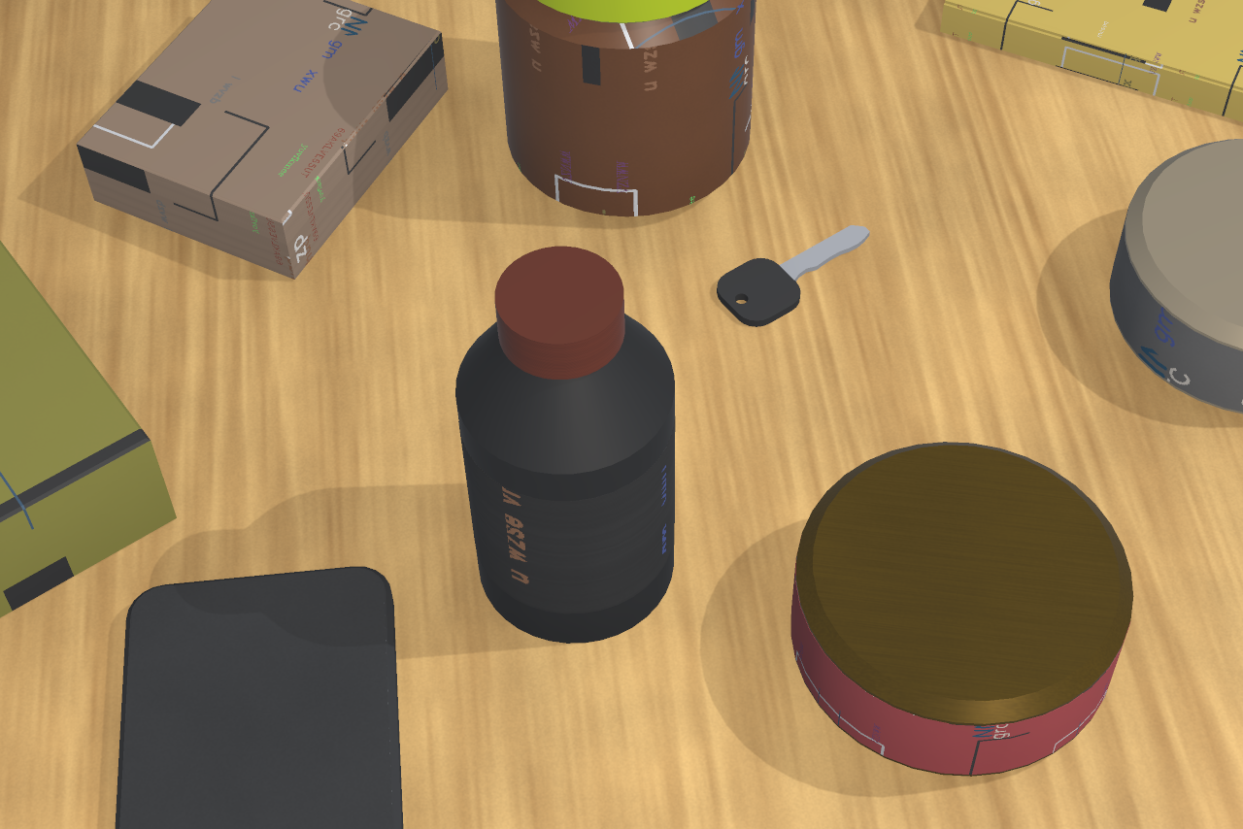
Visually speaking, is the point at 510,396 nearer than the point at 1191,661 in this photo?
Yes

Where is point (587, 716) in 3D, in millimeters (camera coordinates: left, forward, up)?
(9, 526, -79)

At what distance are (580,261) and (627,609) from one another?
0.349 ft

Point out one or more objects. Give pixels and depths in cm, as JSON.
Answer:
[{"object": "bottle", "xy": [569, 451], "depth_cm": 47.7}, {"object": "box", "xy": [265, 124], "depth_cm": 62.4}]

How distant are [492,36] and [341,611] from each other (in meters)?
0.236

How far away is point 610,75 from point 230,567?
0.576ft

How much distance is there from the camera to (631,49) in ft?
1.875

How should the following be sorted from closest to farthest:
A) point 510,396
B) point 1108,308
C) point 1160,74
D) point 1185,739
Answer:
point 510,396
point 1185,739
point 1108,308
point 1160,74

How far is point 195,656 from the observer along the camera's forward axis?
1.739 ft

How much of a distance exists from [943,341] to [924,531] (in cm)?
10.0

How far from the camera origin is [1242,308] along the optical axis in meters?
0.561

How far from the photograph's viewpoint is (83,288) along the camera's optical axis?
0.620 m

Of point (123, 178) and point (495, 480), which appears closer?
point (495, 480)

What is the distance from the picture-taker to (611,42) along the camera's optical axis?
57.1cm

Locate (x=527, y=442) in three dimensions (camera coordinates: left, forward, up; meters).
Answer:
(0.022, 0.478, -0.007)

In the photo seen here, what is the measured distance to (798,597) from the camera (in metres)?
0.512

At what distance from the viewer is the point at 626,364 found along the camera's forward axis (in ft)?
1.569

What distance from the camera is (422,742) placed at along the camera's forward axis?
52.3 cm
